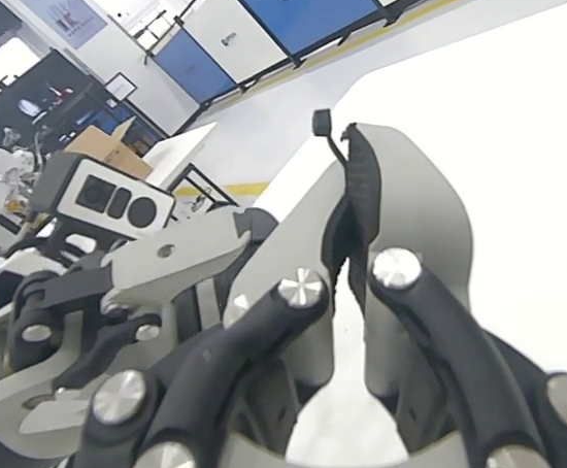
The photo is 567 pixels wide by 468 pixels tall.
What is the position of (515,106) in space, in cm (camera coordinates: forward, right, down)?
(35.7, 20.2, -10.9)

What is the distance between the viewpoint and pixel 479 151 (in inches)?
14.16

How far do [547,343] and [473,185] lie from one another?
0.148m

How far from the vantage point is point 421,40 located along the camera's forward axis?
2.200 meters

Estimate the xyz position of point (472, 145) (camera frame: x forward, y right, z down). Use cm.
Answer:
(37.1, 16.7, -7.7)

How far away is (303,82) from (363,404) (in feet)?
10.234

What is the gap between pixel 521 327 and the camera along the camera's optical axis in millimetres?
245

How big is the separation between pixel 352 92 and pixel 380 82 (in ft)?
0.251

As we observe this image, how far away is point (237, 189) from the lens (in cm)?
278.3

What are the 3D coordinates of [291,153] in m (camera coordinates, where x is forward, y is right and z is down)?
(2.512, 0.083, -0.461)

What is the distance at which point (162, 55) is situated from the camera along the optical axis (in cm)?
488.1

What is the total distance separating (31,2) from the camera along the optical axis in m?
4.742

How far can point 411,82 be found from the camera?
53.7cm

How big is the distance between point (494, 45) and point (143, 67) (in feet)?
16.925

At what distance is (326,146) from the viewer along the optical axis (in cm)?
61.4

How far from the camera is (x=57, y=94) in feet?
13.690
